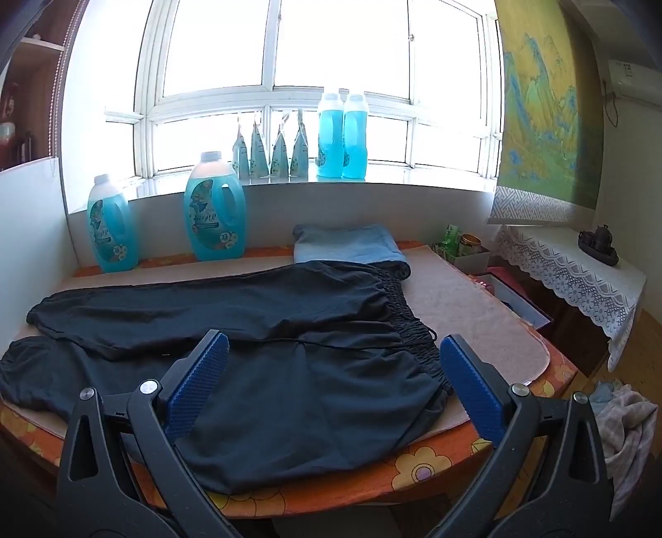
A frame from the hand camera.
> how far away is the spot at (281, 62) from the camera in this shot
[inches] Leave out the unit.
42.8
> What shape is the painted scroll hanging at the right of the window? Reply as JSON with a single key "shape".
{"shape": "rectangular"}
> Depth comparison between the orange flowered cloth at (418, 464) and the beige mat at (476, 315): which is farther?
beige mat
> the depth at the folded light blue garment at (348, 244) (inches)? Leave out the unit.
25.5
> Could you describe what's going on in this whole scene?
A pair of dark pants is spread out on a padded table with an orange flowered cover, and two gripper arms with blue pads reach in from the bottom of the view. Behind it, bottles and pouches of blue liquid stand near a bright, wide window. On the right, a painted scroll hangs above a small surface draped in white lace-edged cloth.
